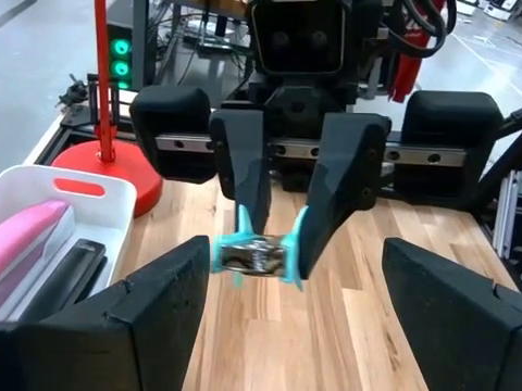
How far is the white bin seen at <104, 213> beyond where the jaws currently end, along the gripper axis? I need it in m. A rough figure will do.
0.30 metres

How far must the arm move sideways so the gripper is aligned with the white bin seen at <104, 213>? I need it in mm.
209 millimetres to the left

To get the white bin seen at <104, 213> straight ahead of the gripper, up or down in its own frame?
down

